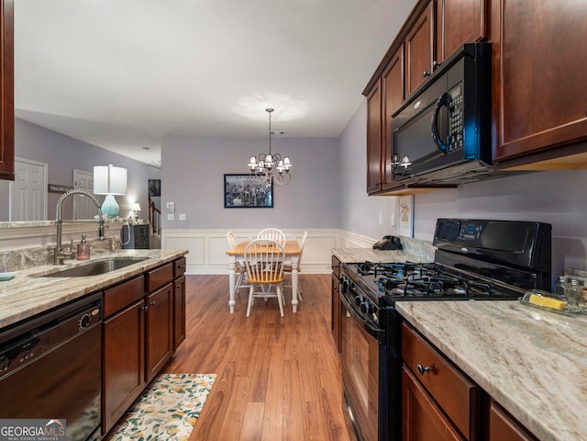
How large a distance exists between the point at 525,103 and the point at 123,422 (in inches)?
93.4

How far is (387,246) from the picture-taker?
2.44 meters

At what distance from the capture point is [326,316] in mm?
3277

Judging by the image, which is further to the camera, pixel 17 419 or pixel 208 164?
pixel 208 164

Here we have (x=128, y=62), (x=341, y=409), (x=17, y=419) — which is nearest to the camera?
(x=17, y=419)

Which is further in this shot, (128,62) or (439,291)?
(128,62)

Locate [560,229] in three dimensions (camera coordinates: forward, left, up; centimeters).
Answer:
(108, -100, -3)

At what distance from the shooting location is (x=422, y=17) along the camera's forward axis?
4.94 ft

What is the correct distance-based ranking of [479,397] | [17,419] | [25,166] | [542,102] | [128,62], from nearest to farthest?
1. [479,397]
2. [542,102]
3. [17,419]
4. [128,62]
5. [25,166]

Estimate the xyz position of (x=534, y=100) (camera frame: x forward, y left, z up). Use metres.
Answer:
(0.84, -0.70, 0.35)

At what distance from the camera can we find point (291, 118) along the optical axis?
14.4ft

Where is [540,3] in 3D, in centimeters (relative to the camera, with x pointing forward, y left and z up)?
(80, -69, 60)

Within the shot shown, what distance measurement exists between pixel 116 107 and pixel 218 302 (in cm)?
304

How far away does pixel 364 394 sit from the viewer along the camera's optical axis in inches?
49.6

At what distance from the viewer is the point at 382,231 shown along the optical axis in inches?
121

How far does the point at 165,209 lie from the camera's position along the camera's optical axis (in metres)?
5.55

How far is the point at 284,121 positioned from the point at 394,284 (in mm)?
3851

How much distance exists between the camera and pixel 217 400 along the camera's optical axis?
1.85 m

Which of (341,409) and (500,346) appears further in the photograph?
(341,409)

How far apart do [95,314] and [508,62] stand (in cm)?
187

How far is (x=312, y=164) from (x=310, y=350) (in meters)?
3.81

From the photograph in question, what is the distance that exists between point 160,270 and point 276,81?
233cm

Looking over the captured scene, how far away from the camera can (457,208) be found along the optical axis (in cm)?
174
